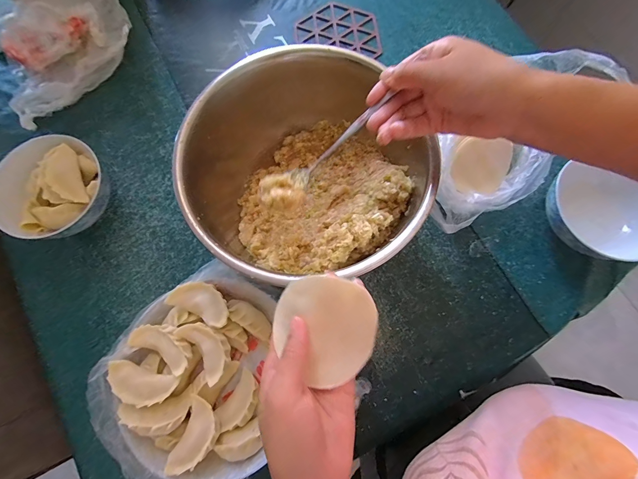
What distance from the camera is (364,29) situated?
47.2cm

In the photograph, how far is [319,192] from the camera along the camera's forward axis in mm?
379

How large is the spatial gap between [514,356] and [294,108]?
39.8cm

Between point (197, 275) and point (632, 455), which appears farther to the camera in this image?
point (197, 275)

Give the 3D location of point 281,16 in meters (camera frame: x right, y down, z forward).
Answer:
(-0.058, -0.345, 0.482)

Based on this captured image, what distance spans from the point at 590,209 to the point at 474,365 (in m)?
0.23

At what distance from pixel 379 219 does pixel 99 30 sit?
19.84 inches

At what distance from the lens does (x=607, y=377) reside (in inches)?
37.47

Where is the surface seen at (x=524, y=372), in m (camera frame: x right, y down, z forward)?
(0.329, 0.213, 0.497)

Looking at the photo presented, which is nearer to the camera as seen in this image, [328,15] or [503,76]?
[503,76]

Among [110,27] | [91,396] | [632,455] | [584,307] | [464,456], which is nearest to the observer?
[632,455]

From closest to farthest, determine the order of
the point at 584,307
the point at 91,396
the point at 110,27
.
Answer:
the point at 91,396 < the point at 584,307 < the point at 110,27

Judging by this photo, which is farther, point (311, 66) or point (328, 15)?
point (328, 15)

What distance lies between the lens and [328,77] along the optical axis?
36.4 centimetres

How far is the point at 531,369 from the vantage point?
504 millimetres

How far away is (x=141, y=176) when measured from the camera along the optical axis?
1.389 ft

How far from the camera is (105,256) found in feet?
1.30

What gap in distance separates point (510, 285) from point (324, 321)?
10.67 inches

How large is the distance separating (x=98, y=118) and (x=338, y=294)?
45.6 centimetres

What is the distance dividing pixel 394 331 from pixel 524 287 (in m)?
0.17

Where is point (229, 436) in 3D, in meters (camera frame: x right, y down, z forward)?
(-0.091, 0.199, 0.314)

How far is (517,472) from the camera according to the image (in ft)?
0.72

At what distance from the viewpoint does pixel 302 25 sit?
0.48 metres
